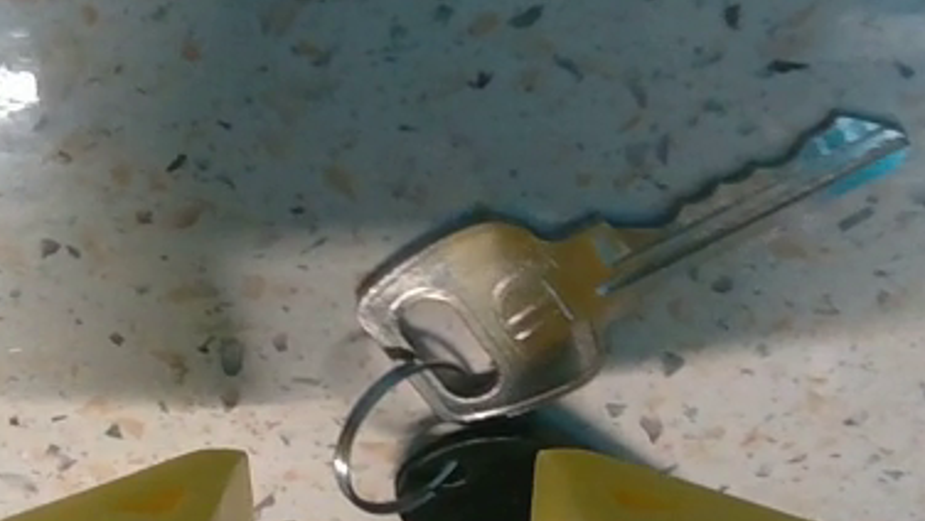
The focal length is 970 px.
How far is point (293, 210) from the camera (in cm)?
8.7
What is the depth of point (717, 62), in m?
0.081
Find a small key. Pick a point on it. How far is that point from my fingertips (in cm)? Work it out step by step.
Where the fingertips would meet: pixel (391, 497), depth: about 9.3 cm
Small key: pixel (539, 301), depth: about 9.4 cm
Forward = object depth - fingertip depth = 9.4 - 9.3 = 0.1 cm
Right of the fingertips: about 1.4 cm
Down from the fingertips: about -1.9 cm
Total distance = sqrt(forward^2 + right^2 + down^2) = sqrt(0.1^2 + 1.4^2 + (-1.9)^2) = 2.4 cm
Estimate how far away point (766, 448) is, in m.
0.108
